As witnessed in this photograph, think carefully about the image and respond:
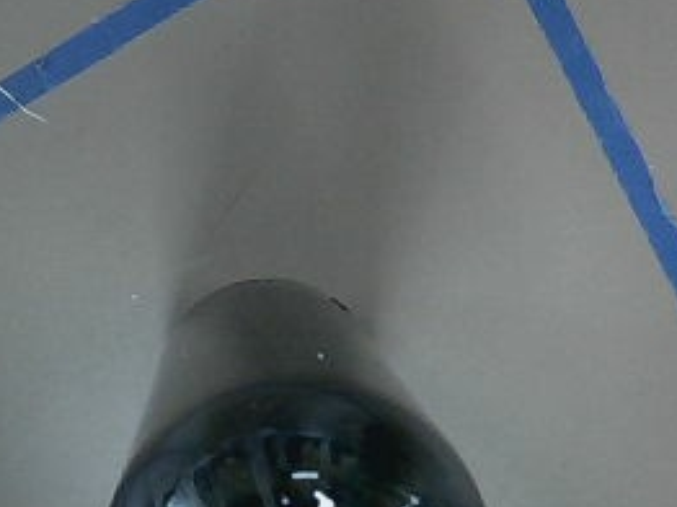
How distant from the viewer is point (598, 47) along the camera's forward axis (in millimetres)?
369

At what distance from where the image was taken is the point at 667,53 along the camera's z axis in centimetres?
37.1

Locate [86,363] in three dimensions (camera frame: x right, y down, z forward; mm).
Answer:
(-79, 34, 369)

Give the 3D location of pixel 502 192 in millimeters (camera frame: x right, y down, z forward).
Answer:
(50, -18, 373)

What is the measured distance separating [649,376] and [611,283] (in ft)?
0.108

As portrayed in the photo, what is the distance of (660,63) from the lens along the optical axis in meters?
0.372

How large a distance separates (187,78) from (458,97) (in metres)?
0.082

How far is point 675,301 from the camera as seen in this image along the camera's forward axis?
1.252ft

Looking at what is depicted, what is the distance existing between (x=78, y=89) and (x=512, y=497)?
0.187m

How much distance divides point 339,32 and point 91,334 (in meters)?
0.120

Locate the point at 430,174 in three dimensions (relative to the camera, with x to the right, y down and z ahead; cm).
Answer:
(2.8, -2.4, 37.0)

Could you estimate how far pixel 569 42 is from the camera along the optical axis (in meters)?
0.369

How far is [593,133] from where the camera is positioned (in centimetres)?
37.3

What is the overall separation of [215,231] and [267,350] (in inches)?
4.61

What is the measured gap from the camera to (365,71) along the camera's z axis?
364 millimetres

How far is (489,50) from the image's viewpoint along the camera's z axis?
0.367 meters

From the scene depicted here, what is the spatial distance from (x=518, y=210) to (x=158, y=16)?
4.89 inches

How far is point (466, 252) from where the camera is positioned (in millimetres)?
374
